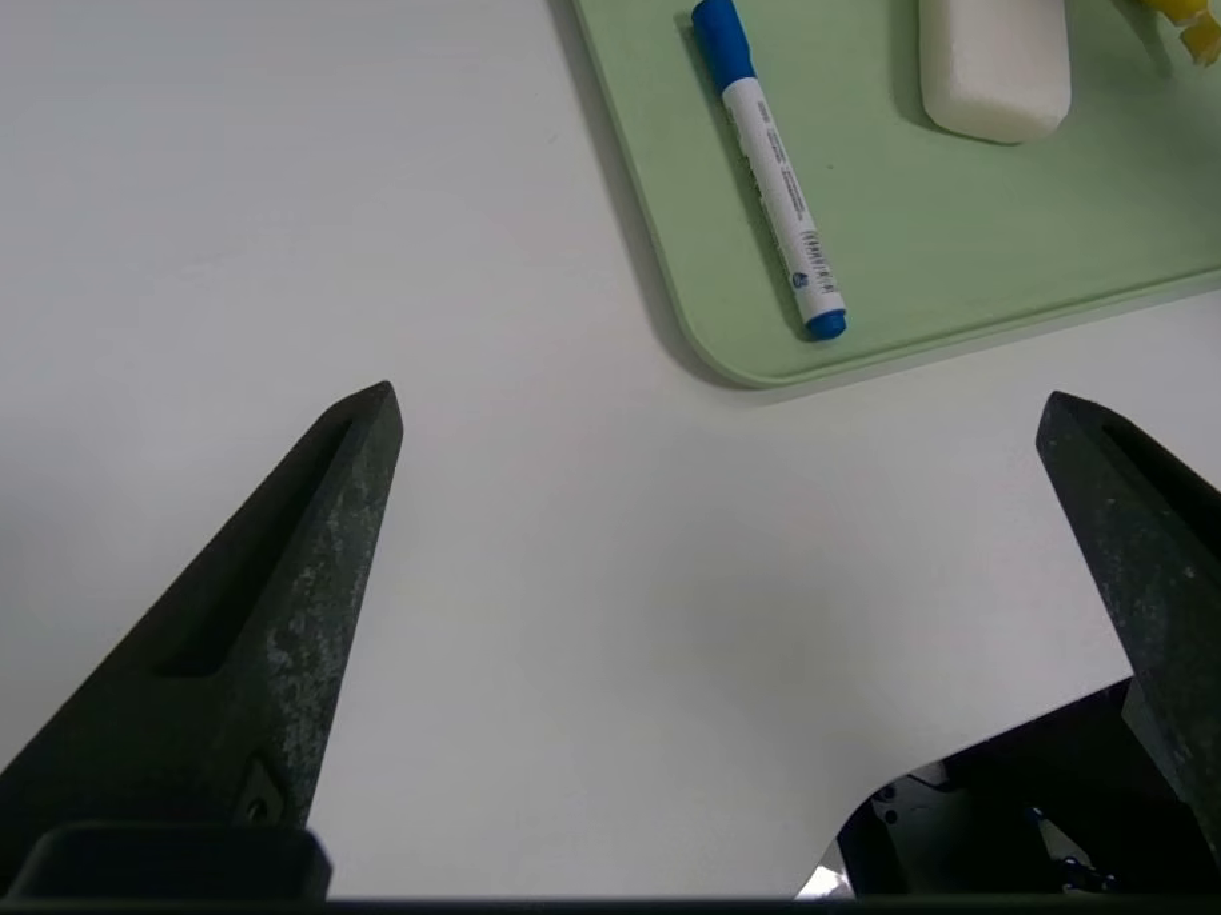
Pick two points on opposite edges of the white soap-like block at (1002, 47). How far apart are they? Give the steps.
Physical size ≈ 6.3 cm
Edge pixels: (920, 49), (1066, 46)
Size in the image = √((1066 - 920)² + (49 - 46)²) = 146 px
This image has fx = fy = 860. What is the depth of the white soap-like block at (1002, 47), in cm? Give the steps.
Depth = focal length · physical size / size in the image = 860 · 6.3 / 146 = 37.1 cm
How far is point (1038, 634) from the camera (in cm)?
32.5
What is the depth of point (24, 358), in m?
0.263
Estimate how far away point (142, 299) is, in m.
0.276
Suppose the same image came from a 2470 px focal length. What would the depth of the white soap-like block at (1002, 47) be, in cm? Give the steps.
Depth = focal length · physical size / size in the image = 2470 · 6.3 / 146 = 106.6 cm
